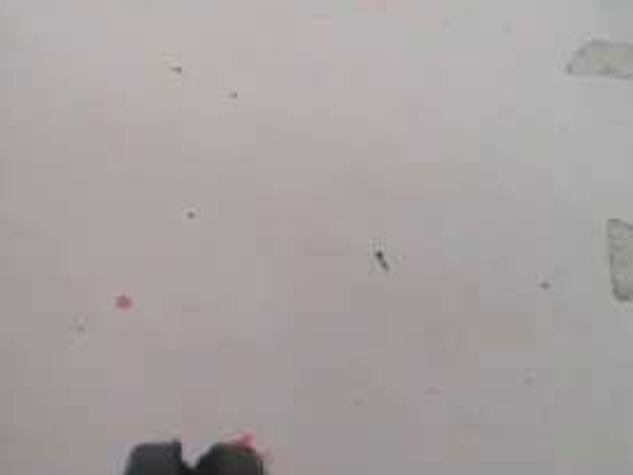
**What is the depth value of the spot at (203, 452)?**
26.8 cm

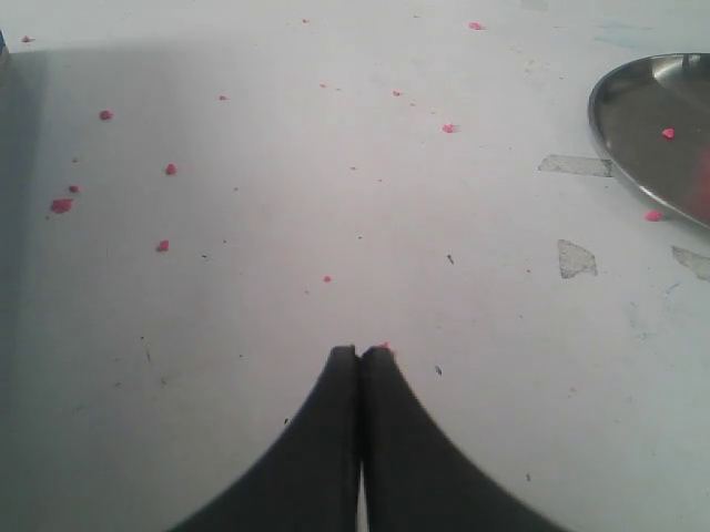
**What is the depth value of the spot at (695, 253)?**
32.1 cm

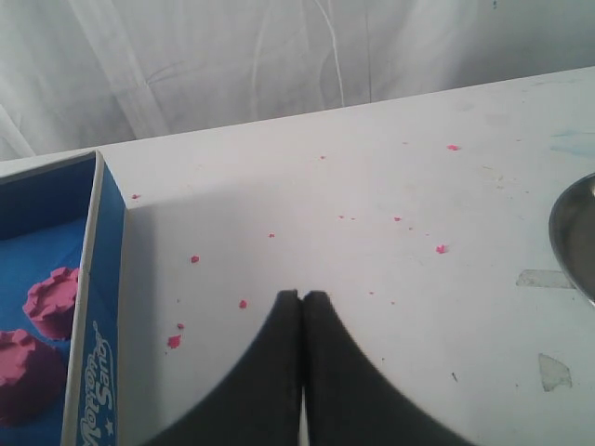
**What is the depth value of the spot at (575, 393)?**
33.0 cm

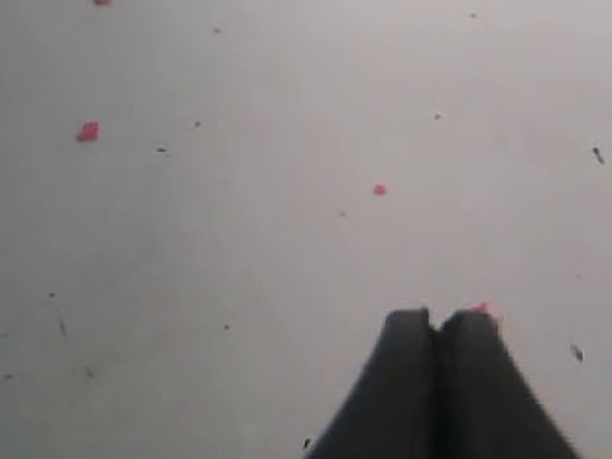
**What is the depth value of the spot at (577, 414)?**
24.9 cm

